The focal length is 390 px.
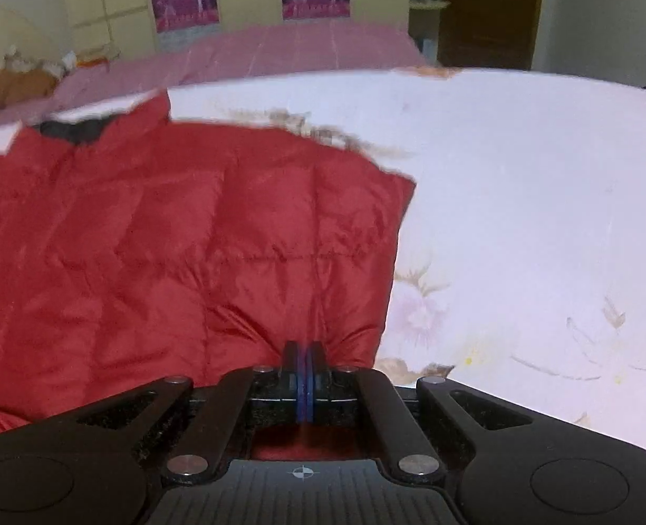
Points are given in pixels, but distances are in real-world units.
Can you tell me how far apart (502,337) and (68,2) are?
269.0 cm

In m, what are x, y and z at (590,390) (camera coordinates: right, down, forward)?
(0.136, 0.065, 0.161)

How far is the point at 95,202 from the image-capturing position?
261mm

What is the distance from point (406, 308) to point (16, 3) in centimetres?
228.3

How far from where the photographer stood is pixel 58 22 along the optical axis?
1.606m

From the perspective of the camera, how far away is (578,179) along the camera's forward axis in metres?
0.283

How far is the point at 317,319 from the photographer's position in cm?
18.8

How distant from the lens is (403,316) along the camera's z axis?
7.86 inches

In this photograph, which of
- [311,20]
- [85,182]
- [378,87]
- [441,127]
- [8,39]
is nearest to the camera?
[85,182]

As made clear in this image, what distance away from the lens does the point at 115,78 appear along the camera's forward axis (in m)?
1.384

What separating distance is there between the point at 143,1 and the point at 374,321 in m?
2.412

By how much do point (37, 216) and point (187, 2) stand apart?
85.01 inches

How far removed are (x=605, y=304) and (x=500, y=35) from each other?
9.599 ft

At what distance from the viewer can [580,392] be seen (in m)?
0.161

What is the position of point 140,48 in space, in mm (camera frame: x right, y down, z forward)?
(-1089, -1288, 1950)

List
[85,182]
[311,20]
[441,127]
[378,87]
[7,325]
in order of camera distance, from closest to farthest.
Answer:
[7,325] → [85,182] → [441,127] → [378,87] → [311,20]

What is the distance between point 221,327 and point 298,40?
5.089 ft

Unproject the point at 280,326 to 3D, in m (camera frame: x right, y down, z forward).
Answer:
(-0.020, 0.031, 0.187)

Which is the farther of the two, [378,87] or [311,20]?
[311,20]

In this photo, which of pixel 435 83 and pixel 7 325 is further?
pixel 435 83

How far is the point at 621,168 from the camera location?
29.7 cm

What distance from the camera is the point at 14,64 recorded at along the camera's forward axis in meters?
1.246

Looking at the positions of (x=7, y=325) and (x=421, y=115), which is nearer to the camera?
(x=7, y=325)
